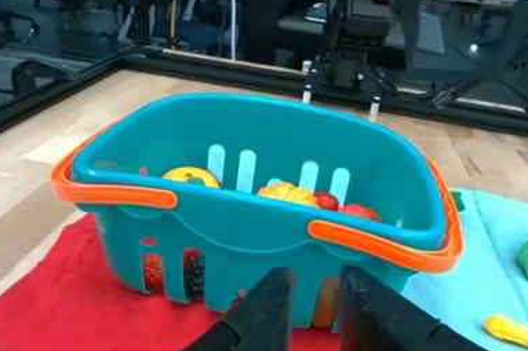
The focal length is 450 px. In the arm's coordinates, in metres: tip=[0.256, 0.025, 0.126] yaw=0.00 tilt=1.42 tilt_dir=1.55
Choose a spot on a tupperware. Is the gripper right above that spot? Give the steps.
Tupperware: at (243, 194)
Where the gripper would land: below the picture
Gap right in the picture ~ -0.022 m
Gap up in the picture ~ 0.116 m
Picture right, in the arm's axes = (cos(yaw), sin(yaw)) = (cos(0.00), sin(0.00)) = (1.000, 0.000)
Picture up, in the arm's axes = (-sin(yaw), cos(yaw)) = (0.000, 1.000)
Move = gap right * picture right + gap up * picture up = -0.022 * (1.000, 0.000) + 0.116 * (0.000, 1.000) = (-0.022, 0.116) m
Target = tip + move = (0.256, 0.025) + (-0.022, 0.116) = (0.234, 0.141) m
Distance to move = sqrt((-0.022)**2 + 0.116**2) = 0.118 m
Lined up (within 0.02 m)? 0.118 >= 0.02, so no
